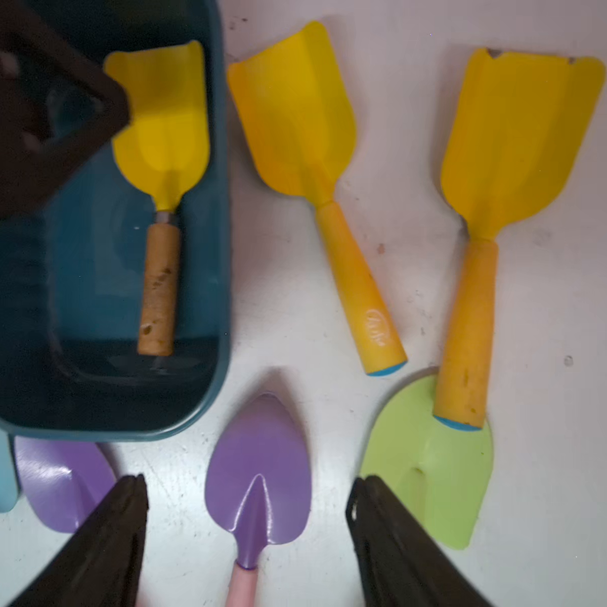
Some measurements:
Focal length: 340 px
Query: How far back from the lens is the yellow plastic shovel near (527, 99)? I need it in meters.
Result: 0.196m
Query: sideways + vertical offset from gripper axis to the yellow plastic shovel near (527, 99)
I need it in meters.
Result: 0.155m to the right, then 0.098m up
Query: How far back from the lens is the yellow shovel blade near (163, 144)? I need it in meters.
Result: 0.230m
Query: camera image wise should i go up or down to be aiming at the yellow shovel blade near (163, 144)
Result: Up
